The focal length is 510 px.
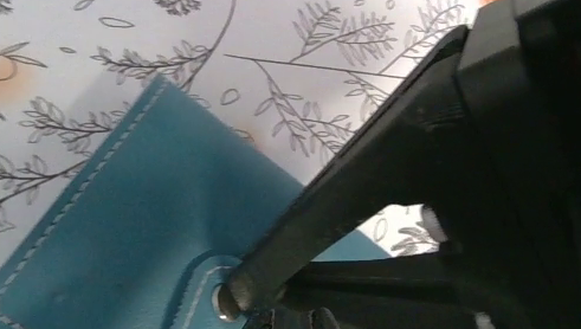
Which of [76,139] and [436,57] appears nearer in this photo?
[436,57]

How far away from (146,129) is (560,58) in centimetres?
9.4

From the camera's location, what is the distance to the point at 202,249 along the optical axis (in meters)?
0.132

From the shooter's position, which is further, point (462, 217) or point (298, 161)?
point (298, 161)

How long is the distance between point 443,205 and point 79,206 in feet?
0.271

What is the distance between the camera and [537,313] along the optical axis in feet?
0.255

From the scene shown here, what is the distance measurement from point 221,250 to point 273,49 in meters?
0.071

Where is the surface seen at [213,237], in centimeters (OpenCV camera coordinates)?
(-2.0, 1.9, 13.4)

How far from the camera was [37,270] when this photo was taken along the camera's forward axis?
11.1cm

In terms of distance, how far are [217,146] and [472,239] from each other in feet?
0.263

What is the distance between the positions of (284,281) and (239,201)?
0.032 m

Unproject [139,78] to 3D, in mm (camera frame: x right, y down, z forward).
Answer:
(-43, -24, 143)

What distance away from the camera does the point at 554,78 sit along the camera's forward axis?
77mm

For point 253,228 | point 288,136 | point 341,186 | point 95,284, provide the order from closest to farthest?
point 341,186 < point 95,284 < point 253,228 < point 288,136

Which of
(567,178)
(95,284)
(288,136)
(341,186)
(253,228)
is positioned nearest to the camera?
(567,178)

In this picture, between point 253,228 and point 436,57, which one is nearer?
point 436,57

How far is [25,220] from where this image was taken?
122mm

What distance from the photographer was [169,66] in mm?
149

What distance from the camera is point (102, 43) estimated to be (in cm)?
13.9

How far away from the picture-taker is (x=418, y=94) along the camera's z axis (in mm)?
75

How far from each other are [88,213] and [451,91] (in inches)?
3.43

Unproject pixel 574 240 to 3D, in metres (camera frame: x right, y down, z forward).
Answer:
(0.038, 0.010, 0.070)

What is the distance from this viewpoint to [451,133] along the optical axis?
7.1 centimetres
